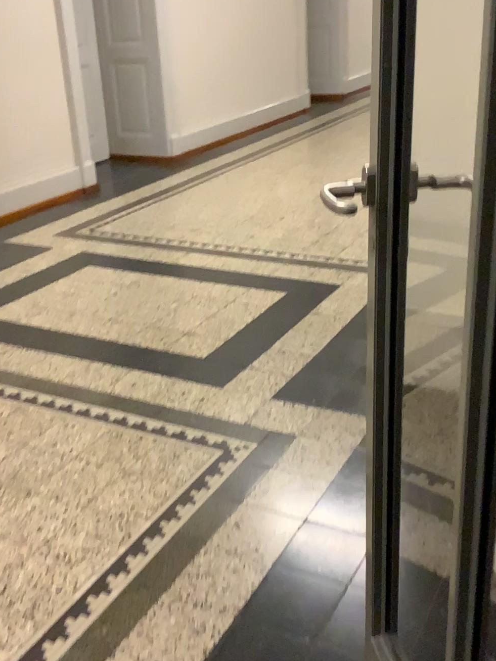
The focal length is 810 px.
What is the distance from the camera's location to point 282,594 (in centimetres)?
196

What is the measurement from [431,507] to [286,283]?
1.80m

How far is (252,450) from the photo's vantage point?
2584 millimetres

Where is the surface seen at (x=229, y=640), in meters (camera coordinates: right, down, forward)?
(-0.04, 0.69, 1.83)

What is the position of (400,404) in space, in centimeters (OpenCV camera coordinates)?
(41, 20, 220)

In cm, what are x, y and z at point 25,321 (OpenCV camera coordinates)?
(-102, -4, 368)

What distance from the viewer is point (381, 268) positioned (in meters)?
1.36

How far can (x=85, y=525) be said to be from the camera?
7.39 feet

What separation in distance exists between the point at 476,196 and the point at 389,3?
35 centimetres

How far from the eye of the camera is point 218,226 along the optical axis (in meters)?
4.97

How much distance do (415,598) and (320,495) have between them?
1.68ft

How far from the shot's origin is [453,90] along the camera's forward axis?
8.51ft

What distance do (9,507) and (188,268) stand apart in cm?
214

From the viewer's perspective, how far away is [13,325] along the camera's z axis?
3647 millimetres

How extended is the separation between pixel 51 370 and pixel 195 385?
0.60 m

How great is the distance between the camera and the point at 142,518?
2271mm

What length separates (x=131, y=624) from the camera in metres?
1.89
